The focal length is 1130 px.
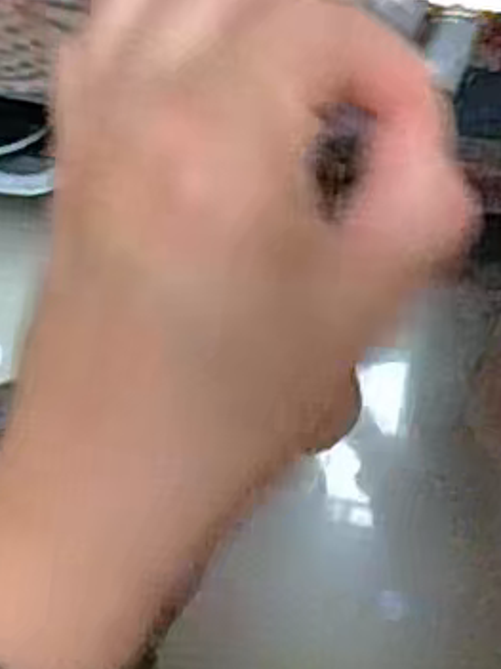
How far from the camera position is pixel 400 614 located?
2.816ft

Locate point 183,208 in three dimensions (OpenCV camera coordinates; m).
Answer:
(-0.011, -0.020, 0.183)

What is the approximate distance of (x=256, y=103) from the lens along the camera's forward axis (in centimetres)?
18.6

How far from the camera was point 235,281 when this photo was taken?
19.0 centimetres

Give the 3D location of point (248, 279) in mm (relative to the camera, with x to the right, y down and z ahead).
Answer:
(0, -9, 191)

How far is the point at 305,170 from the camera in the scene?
0.636 feet

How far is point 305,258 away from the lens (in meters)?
0.198

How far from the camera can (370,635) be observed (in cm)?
86.7

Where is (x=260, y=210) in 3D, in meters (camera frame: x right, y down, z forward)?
(0.002, -0.021, 0.189)

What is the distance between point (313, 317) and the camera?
20.3 centimetres

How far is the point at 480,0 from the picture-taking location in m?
0.301

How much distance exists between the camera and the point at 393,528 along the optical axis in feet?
2.861

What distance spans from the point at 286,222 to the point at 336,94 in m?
0.028
